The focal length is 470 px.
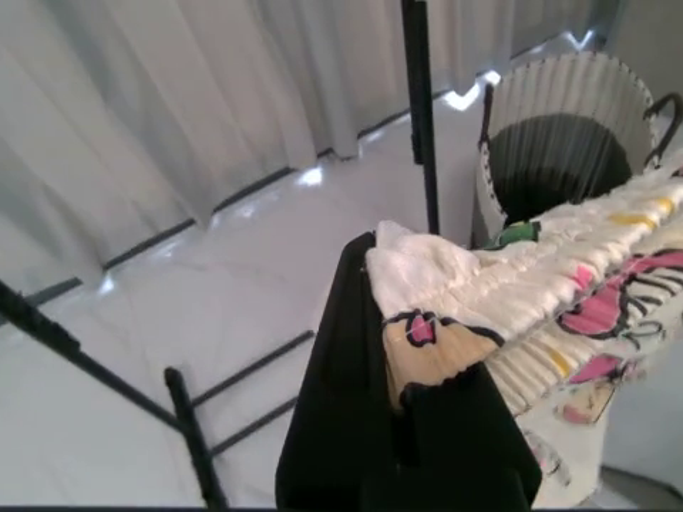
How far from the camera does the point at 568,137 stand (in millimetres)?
1120

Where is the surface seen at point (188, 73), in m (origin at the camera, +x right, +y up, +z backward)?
(-0.427, 0.511, -1.278)

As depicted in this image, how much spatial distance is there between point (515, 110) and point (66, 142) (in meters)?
1.159

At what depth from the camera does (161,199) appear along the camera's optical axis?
1463mm

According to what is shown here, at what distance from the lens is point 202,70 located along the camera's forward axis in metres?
1.289

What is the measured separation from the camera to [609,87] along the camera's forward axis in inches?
38.62

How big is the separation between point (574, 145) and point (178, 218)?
118.4 centimetres

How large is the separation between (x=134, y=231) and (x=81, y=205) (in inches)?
6.93

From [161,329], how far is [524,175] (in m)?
1.091

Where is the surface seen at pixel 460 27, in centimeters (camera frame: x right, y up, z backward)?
(39.2, 75.3, -151.0)

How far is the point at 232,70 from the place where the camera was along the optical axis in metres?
1.330

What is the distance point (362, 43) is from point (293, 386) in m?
1.039

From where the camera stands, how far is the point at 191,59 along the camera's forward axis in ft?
4.119

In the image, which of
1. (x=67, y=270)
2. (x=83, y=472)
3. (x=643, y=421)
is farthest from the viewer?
(x=67, y=270)

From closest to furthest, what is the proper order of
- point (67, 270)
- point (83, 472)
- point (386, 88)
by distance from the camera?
point (83, 472)
point (67, 270)
point (386, 88)

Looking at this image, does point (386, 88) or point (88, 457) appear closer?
point (88, 457)

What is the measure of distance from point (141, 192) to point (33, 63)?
1.486 feet

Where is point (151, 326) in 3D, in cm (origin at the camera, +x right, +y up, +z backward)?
(-55.5, -20.7, -133.4)

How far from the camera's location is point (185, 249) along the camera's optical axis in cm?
149.4

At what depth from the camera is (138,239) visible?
1500 mm

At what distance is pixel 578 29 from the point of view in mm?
1797

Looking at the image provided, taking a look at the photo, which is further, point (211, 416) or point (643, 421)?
point (211, 416)
